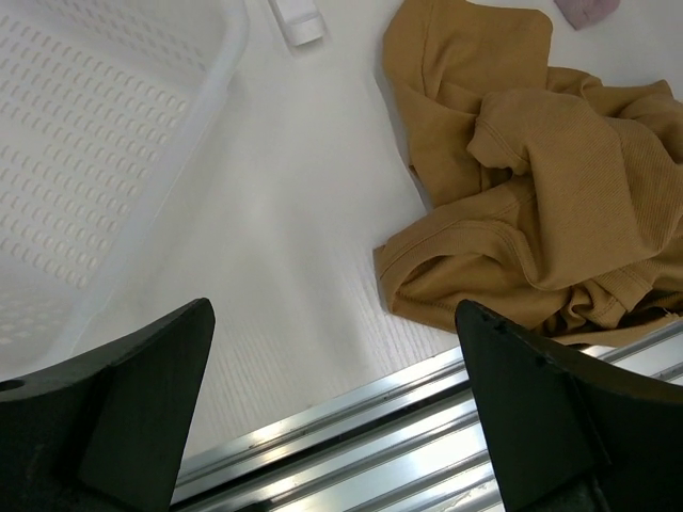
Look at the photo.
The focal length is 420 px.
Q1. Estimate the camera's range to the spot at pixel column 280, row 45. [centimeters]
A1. I'd estimate 34.6 centimetres.

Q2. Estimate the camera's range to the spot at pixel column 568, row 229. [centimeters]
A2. I'd estimate 27.0 centimetres.

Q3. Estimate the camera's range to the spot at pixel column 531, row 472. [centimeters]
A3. I'd estimate 9.6 centimetres.

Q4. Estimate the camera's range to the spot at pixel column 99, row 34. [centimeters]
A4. I'd estimate 32.2 centimetres.

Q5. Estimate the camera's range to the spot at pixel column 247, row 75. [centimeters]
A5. I'd estimate 34.2 centimetres.

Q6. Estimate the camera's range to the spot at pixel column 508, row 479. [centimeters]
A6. I'd estimate 10.9 centimetres.

